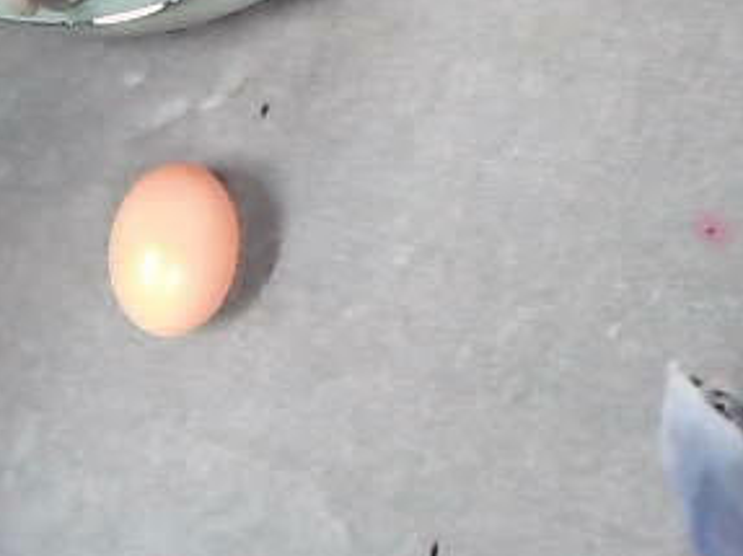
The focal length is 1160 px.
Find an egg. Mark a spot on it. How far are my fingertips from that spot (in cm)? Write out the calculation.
Where the fingertips would meet: pixel (289, 402), depth ≈ 13.4 cm
Egg: pixel (174, 244), depth ≈ 37.4 cm
Forward = object depth − fingertip depth = 37.4 − 13.4 = 24.0 cm
Right of the fingertips ≈ -3.7 cm
Down from the fingertips ≈ -0.4 cm
Distance = √(forward² + right² + down²) = √(24.0² + (-3.7)² + (-0.4)²) = 24.3 cm
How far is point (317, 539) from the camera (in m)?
0.364
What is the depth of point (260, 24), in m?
0.440
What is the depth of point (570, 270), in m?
0.376
